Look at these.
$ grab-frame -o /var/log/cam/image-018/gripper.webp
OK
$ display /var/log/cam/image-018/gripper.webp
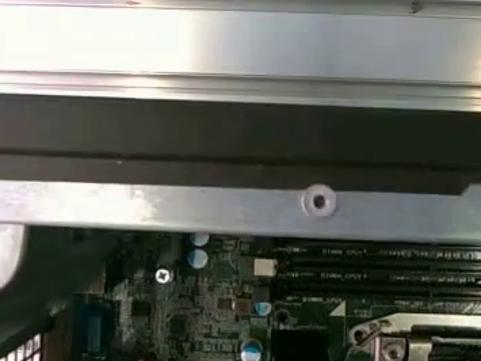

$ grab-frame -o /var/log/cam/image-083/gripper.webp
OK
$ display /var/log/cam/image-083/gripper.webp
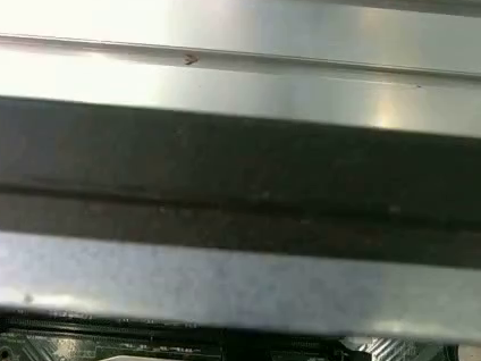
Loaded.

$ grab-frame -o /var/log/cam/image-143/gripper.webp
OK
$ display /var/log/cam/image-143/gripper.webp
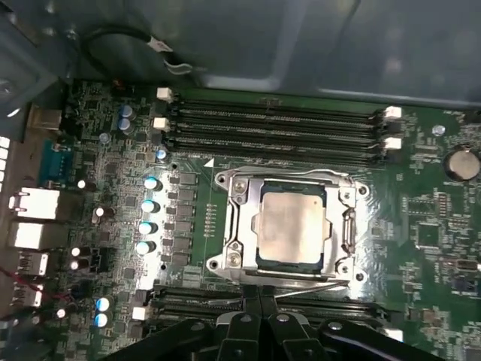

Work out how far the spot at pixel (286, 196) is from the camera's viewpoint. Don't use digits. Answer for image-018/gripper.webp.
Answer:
eight centimetres
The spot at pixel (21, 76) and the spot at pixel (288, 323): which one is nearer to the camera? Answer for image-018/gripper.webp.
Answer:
the spot at pixel (288, 323)
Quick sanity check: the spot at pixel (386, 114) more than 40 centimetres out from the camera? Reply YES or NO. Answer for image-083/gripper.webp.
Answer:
NO
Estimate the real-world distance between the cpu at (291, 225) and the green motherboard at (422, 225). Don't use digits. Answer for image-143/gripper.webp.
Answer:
nine centimetres
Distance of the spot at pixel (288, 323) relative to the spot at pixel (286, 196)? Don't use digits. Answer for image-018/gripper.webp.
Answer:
fifteen centimetres
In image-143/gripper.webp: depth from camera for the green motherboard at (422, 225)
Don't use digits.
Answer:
twenty centimetres
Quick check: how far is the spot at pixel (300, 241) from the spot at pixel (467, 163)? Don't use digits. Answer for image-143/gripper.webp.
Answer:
twelve centimetres
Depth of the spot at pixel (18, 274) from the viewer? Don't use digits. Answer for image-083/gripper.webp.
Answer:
four centimetres
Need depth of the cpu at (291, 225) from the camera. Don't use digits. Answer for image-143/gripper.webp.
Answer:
nineteen centimetres
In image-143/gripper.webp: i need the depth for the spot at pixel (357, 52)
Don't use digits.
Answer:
sixteen centimetres
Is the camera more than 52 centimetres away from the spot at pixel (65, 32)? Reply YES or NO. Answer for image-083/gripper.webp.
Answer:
NO
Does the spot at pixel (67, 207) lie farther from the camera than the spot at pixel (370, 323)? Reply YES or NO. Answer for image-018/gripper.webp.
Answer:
NO
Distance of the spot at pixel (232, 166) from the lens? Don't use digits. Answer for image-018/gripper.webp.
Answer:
eight centimetres
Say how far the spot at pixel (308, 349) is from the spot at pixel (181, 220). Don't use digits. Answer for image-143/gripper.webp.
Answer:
twelve centimetres
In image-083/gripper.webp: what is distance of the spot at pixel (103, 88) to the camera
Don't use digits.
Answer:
twenty-two centimetres
